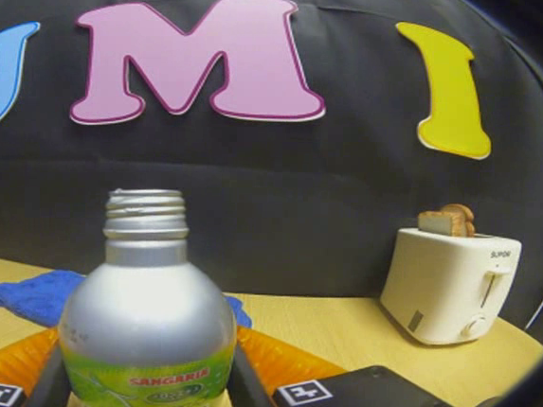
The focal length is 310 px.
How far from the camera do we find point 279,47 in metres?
0.410

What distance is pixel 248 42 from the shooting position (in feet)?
1.325

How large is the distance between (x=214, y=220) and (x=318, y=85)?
11.15 inches

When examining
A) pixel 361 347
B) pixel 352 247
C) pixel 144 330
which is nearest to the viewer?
pixel 144 330

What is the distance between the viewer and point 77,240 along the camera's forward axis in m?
0.423

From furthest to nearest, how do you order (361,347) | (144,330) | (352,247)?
(352,247) > (361,347) > (144,330)

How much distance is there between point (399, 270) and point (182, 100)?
46.1cm

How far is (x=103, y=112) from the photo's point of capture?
1.278 feet

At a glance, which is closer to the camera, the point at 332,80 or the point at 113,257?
the point at 113,257

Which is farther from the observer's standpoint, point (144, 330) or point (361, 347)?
point (361, 347)

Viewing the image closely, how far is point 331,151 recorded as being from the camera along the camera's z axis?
1.473 ft

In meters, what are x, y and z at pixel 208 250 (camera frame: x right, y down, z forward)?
(-0.098, 0.085, 0.468)

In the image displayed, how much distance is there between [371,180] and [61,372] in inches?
18.43

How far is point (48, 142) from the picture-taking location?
0.385 meters

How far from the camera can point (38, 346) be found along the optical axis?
8.4 cm

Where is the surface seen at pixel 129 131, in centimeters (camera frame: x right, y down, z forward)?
(-20.4, -12.8, 40.4)

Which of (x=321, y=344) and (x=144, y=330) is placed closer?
(x=144, y=330)

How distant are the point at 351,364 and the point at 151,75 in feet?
1.687

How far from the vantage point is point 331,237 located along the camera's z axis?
0.482m

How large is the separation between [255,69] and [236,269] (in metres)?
0.353

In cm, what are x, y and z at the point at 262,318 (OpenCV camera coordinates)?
(-0.2, 18.8, 41.9)

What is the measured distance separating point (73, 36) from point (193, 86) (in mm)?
254

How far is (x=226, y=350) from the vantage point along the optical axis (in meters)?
0.098
